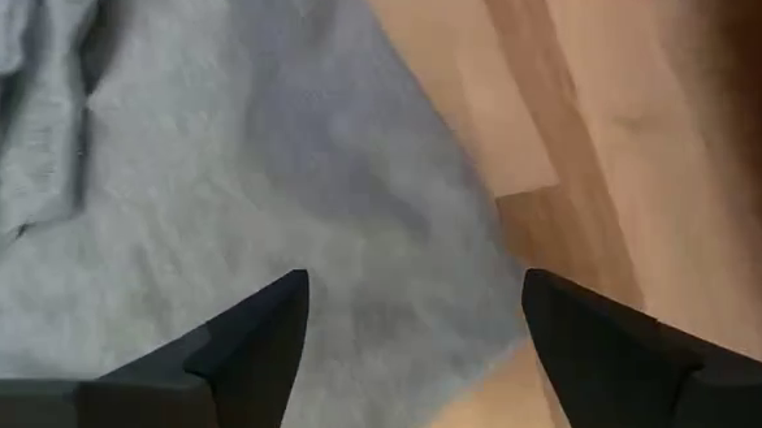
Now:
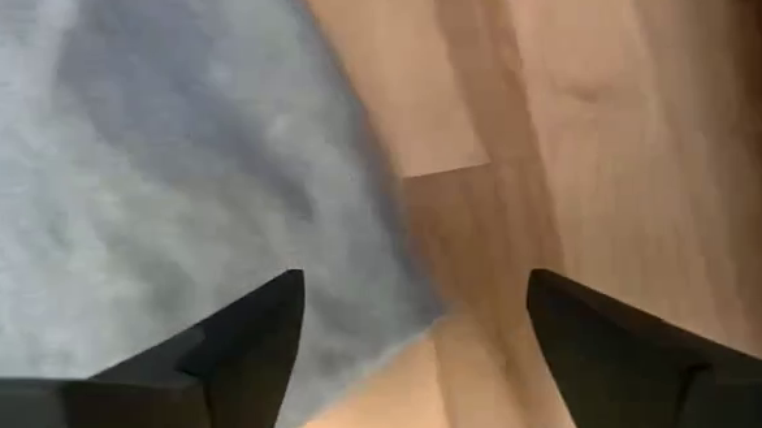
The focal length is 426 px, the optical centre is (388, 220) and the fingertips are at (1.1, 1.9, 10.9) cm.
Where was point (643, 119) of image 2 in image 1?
[681, 140]
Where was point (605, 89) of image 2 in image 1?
[646, 117]
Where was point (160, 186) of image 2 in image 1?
[308, 219]
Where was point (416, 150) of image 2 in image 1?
[502, 174]
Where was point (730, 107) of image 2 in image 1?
[737, 126]
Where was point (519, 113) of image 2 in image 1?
[582, 139]
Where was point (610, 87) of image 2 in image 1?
[650, 116]
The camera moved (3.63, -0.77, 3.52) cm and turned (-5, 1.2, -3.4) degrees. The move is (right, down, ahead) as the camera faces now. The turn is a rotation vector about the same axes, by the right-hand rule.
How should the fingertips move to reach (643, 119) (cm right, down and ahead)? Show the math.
In image 1: (681, 140)
Lens distortion: small
With the camera's turn undone = (681, 140) rotated by (5, -1.2, 3.4) degrees = (679, 120)
Shift in x = 679 - 643 = 36 px
Pixels from centre = 679 - 388 = 291 px
Depth = (focal length * move right - pixels from centre * move ahead) / shift = (426 * 3.63 - 291 * 3.52) / 36 = (1546.38 - 1024.32) / 36 = 522.06 / 36 = 14.5 cm
Right of the camera = (x - centre x) * depth / focal length = (643 - 388) * 14.5 / 426 = 8.7 cm
Down from the camera = (y - centre y) * depth / focal length = (119 - 220) * 14.5 / 426 = -3.4 cm
Offset = (right, down, depth) - fingertips = (8.7, -3.4, 14.5) - (1.1, 1.9, 10.9) = (7.6, -5.3, 3.6) cm
Would the fingertips close on that exact spot? no
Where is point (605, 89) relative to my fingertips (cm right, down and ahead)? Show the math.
In image 1: (646, 117)
Lens distortion: small
With the camera's turn undone = (646, 117) rotated by (5, -1.2, 3.4) degrees = (647, 94)
Shift in x = 647 - 605 = 42 px
Pixels from centre = 647 - 388 = 259 px
Depth = (focal length * move right - pixels from centre * move ahead) / shift = (426 * 3.63 - 259 * 3.52) / 42 = (1546.38 - 911.68) / 42 = 634.7 / 42 = 15.1 cm
Right of the camera = (x - centre x) * depth / focal length = (605 - 388) * 15.1 / 426 = 7.7 cm
Down from the camera = (y - centre y) * depth / focal length = (89 - 220) * 15.1 / 426 = -4.6 cm
Offset = (right, down, depth) - fingertips = (7.7, -4.6, 15.1) - (1.1, 1.9, 10.9) = (6.6, -6.5, 4.2) cm
Would the fingertips close on that exact spot? no
